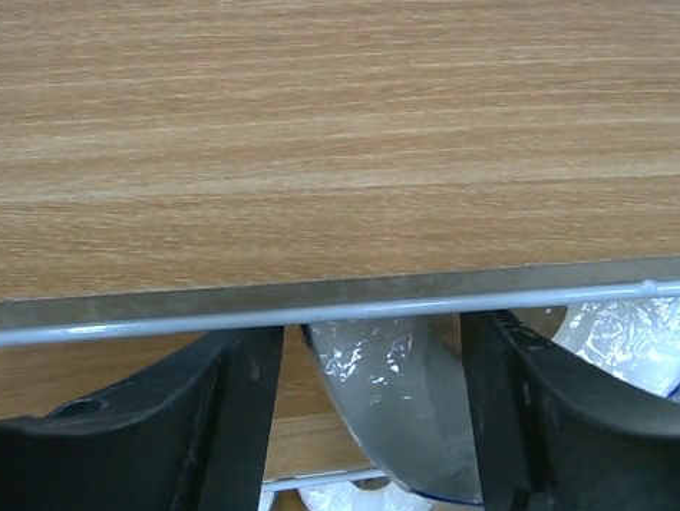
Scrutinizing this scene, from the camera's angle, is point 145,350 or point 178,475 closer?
point 178,475

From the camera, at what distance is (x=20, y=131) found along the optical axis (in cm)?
10.4

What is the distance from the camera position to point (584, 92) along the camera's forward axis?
0.395 feet

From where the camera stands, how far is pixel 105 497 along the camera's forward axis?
0.185 feet

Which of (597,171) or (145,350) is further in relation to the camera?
(145,350)

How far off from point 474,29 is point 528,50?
0.046 feet

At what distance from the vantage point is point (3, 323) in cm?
9.0

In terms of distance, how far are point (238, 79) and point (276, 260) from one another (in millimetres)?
44

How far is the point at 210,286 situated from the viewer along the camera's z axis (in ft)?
0.294

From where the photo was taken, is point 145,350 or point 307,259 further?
point 145,350

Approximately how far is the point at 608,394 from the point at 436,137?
0.188 feet

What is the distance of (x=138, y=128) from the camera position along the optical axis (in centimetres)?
10.6

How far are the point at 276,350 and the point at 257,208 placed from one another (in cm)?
4.7

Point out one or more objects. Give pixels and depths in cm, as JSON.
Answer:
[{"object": "roll", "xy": [392, 386], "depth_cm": 14.0}, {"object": "top board", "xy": [343, 85], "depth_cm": 11.6}]

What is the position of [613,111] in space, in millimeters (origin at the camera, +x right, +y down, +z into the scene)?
(60, -32, 118)

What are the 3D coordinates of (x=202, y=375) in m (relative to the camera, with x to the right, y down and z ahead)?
(-0.021, 0.018, 0.089)

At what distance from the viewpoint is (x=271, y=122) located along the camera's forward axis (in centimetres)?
10.9

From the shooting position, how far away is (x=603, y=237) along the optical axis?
10.0cm
